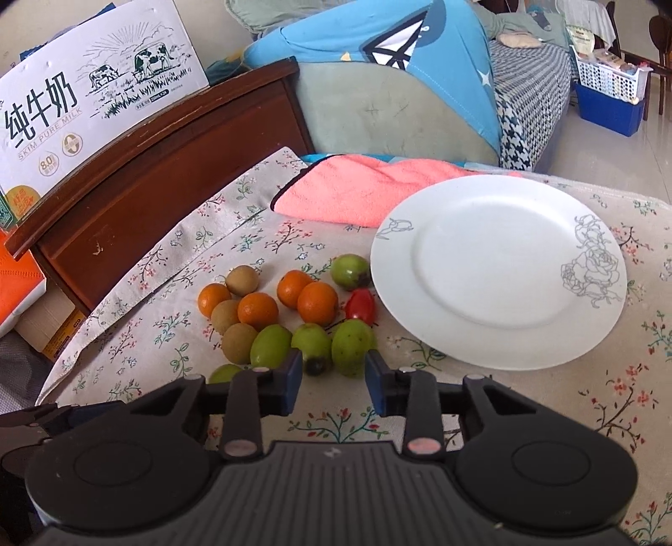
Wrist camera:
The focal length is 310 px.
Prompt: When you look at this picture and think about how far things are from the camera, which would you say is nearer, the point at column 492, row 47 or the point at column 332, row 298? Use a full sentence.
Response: Measured from the camera, the closer of the point at column 492, row 47 and the point at column 332, row 298 is the point at column 332, row 298.

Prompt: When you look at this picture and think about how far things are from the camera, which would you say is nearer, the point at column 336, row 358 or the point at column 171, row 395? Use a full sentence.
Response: Measured from the camera, the closer of the point at column 336, row 358 and the point at column 171, row 395 is the point at column 171, row 395.

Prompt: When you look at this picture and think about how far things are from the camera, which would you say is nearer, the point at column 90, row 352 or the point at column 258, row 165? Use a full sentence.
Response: Measured from the camera, the closer of the point at column 90, row 352 and the point at column 258, row 165 is the point at column 90, row 352.

